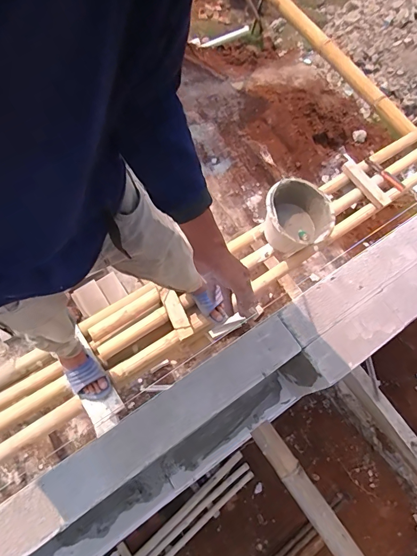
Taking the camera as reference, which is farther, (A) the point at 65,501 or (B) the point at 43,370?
(B) the point at 43,370

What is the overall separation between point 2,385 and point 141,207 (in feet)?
3.45

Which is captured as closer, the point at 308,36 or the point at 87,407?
the point at 87,407

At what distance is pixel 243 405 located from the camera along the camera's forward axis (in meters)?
0.78

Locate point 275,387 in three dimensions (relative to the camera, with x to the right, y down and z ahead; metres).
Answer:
(0.141, 0.229, 0.802)

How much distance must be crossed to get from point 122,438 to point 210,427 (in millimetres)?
234

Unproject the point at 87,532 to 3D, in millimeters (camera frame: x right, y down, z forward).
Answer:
(-218, 458, 691)

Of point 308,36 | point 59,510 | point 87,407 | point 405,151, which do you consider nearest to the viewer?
point 59,510

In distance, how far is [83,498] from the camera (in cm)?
53.7

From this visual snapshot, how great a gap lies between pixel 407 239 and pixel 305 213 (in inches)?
33.98

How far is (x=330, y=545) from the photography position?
4.327 ft

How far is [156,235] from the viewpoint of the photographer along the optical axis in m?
0.74

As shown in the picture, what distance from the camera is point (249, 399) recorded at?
78.0 cm

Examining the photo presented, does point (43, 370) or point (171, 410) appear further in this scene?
point (43, 370)

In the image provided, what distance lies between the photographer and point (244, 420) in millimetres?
768

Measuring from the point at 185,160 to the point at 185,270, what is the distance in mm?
423

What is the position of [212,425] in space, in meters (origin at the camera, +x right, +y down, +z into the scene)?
(0.008, 0.291, 0.760)

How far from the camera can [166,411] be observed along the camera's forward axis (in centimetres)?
59.2

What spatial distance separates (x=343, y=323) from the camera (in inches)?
25.85

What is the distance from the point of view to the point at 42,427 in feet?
4.28

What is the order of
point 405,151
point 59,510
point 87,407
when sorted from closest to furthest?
point 59,510 < point 87,407 < point 405,151

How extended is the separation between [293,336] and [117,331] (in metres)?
0.92

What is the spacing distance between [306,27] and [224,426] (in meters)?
2.31
